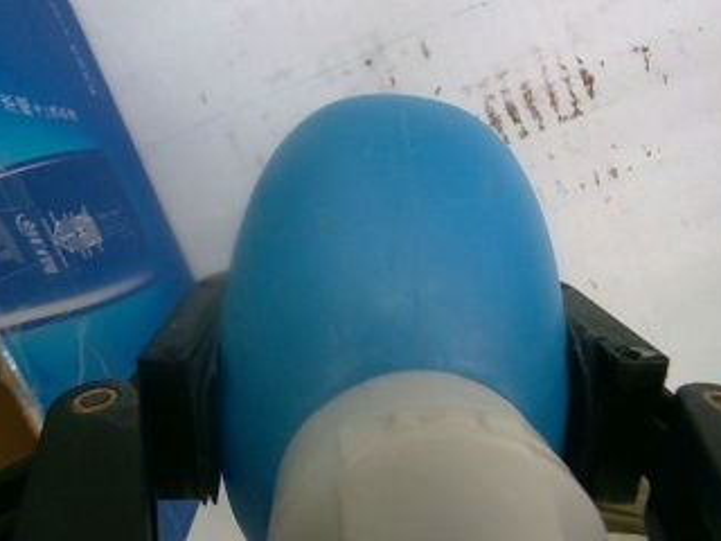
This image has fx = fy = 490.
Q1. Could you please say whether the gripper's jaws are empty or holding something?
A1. The jaws are holding a smooth, blue object with a whitish end.

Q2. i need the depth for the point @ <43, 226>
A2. About 6.4 inches

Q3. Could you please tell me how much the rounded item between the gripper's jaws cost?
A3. Sorry, I can't tell its price.

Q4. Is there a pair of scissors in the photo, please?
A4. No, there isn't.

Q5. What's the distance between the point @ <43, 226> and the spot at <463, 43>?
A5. About 9.0 inches

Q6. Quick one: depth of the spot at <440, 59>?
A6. About 10.9 inches

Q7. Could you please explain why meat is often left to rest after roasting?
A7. Resting lets the juices settle back through the meat, so less is lost when it's carved.

